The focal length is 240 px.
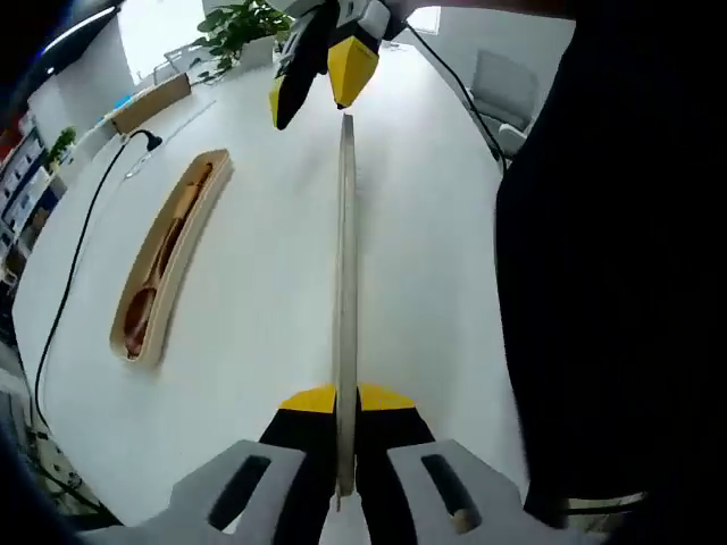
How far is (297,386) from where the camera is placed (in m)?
0.13

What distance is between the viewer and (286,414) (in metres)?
0.07

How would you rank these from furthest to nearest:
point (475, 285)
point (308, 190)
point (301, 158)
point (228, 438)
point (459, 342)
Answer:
point (301, 158) > point (308, 190) > point (475, 285) > point (459, 342) > point (228, 438)

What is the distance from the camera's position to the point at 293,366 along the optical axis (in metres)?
0.14

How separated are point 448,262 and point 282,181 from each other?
174 mm

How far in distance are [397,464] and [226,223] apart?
21.5 centimetres

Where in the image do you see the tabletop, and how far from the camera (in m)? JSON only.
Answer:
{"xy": [273, 294], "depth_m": 0.160}

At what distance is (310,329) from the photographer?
0.492 feet

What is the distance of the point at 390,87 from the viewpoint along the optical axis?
1.316 ft

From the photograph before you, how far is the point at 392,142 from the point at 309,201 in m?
0.14

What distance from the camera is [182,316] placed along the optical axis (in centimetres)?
14.7

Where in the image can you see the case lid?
[344, 284]

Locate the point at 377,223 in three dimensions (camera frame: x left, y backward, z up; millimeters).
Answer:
(-18, -196, 43)

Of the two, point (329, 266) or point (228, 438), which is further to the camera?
point (329, 266)

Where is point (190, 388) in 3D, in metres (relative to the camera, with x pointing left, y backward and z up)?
(0.114, -0.122, -0.078)

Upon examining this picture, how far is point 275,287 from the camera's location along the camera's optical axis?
0.16 m

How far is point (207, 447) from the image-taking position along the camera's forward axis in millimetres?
103

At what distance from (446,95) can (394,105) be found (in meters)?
0.20

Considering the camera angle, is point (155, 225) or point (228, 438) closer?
point (228, 438)
